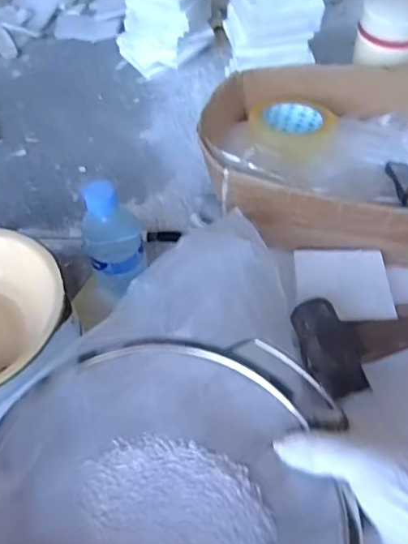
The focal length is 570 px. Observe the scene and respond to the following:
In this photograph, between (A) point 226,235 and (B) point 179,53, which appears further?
(B) point 179,53

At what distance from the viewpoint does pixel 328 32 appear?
0.94 metres

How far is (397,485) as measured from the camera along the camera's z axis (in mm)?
360

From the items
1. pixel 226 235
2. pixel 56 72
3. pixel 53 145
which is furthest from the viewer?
pixel 56 72

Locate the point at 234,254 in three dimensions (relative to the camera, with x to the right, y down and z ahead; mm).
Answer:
(30, -18, 563)

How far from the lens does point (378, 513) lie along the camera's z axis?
0.37 metres

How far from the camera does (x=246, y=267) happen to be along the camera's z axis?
22.33 inches

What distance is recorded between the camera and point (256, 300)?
557 mm

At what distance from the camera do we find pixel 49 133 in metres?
0.84

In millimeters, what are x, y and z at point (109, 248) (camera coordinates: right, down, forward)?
(-100, -25, 594)

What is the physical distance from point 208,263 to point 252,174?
5.30 inches

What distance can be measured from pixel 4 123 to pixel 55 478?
55.4cm

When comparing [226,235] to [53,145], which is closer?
[226,235]

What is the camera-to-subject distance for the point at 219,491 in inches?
16.57

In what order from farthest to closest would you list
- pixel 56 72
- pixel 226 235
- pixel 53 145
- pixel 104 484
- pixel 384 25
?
1. pixel 56 72
2. pixel 53 145
3. pixel 384 25
4. pixel 226 235
5. pixel 104 484

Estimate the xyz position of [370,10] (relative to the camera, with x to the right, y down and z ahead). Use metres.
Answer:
(0.214, -0.339, 0.720)

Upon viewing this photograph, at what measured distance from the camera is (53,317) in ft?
1.50

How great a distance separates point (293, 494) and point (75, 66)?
77.0cm

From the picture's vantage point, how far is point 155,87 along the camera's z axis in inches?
34.55

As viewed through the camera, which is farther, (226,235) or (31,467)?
(226,235)

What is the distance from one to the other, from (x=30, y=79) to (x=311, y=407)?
742 mm

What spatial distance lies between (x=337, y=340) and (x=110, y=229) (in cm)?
25.0

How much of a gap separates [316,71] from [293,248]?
0.24 metres
